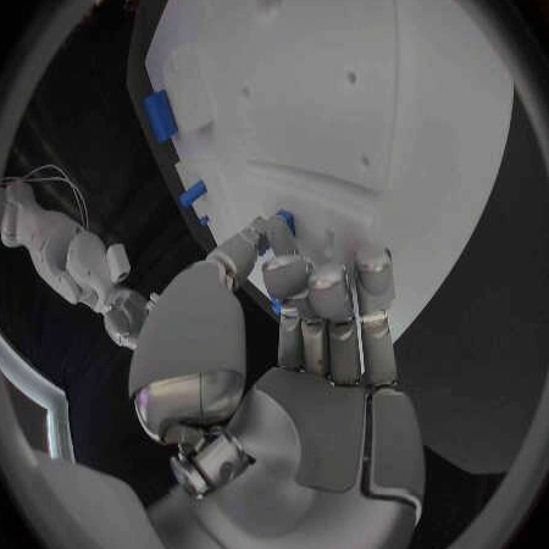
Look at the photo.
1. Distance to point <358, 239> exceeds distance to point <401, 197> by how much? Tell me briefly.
In this image, point <358, 239> is behind point <401, 197> by roughly 2.9 cm.
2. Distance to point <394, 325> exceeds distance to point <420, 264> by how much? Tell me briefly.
In this image, point <394, 325> is behind point <420, 264> by roughly 4.3 cm.
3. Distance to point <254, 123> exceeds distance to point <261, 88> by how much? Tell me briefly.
In this image, point <254, 123> is behind point <261, 88> by roughly 2.1 cm.
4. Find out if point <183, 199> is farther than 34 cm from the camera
No.
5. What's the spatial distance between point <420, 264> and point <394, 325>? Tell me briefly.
Measured in 3D, the distance from point <420, 264> to point <394, 325> is 6.1 cm.
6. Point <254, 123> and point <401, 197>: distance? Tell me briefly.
The distance separating point <254, 123> and point <401, 197> is roughly 9.4 cm.
